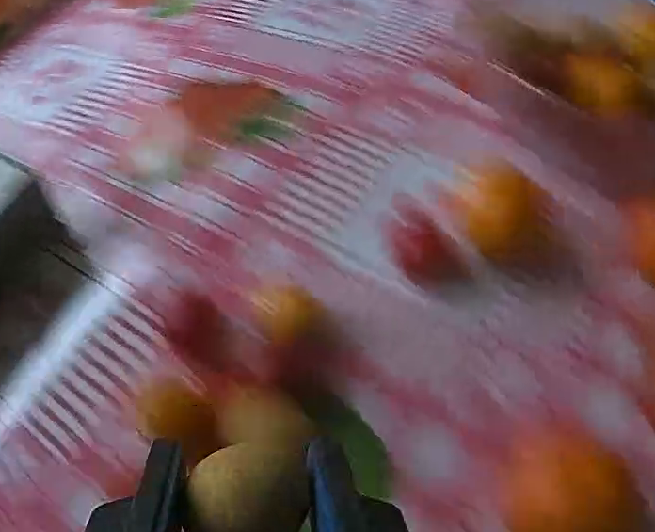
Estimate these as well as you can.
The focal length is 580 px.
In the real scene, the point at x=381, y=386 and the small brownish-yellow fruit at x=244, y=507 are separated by 10 centimetres, point to point.
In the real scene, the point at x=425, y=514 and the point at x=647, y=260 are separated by 13 centimetres, point to point.
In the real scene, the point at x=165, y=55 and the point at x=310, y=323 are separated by 21 centimetres, point to point.
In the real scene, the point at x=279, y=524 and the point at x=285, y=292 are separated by 10 centimetres, point to point.
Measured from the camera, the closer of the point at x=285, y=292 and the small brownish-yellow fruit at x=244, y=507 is the small brownish-yellow fruit at x=244, y=507.
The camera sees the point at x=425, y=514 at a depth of 16 centimetres.
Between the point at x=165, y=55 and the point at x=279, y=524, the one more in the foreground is the point at x=279, y=524.
